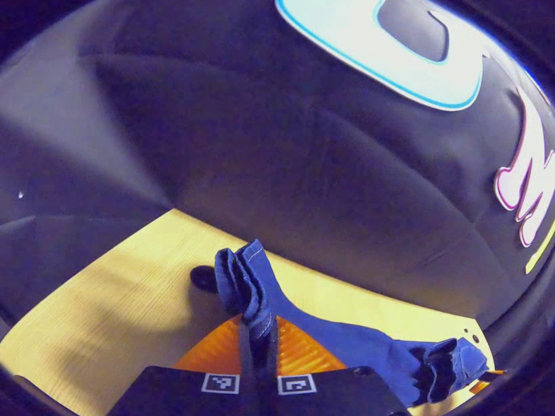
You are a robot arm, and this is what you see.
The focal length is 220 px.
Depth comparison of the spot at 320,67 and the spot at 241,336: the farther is the spot at 320,67.
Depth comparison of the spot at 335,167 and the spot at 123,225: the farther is the spot at 123,225.
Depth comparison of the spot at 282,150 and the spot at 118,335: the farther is the spot at 282,150.
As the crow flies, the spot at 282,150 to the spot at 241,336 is 22.9 cm.
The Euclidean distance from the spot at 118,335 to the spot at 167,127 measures 30.5 cm.
